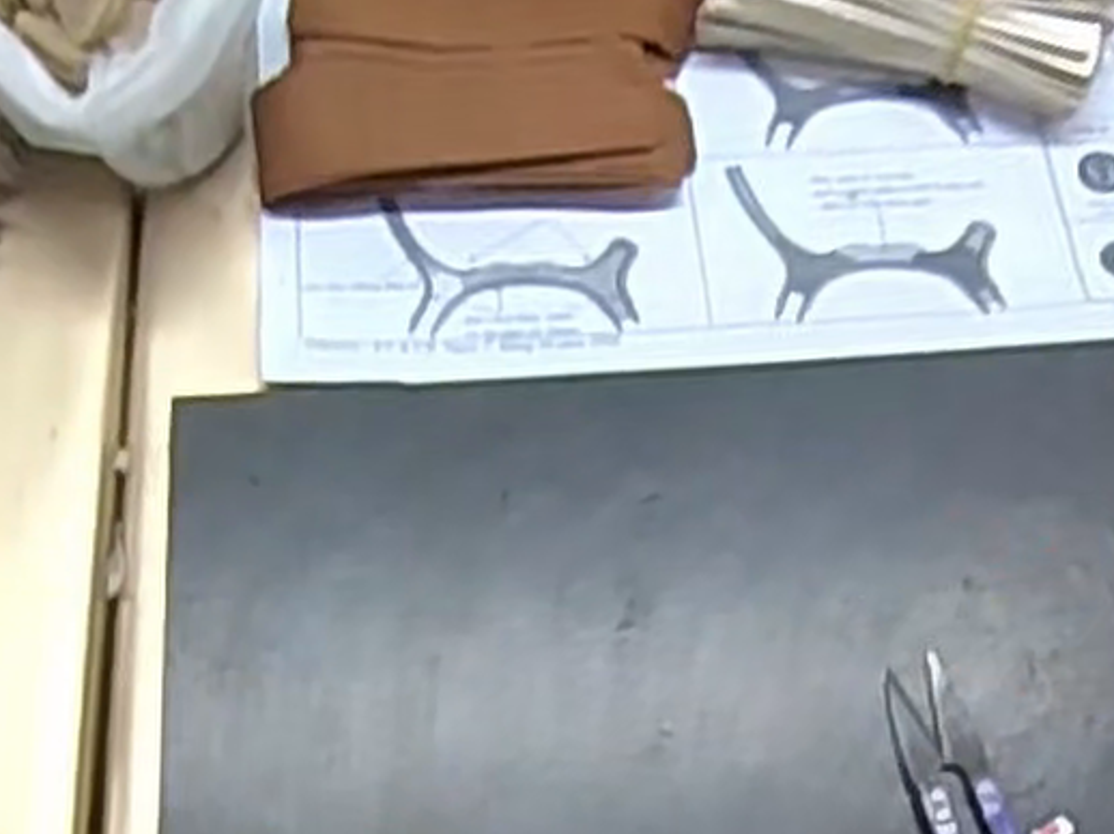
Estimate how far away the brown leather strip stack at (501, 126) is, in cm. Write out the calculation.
Edge pixels: (252, 126), (688, 112)
Actual size ~ 13.7 cm
Apparent size = sqrt((688 - 252)**2 + (126 - 112)**2) = 436 px
Focal length ~ 1630 px
Depth = focal length * actual size / apparent size = 1630 * 13.7 / 436 = 51.2 cm
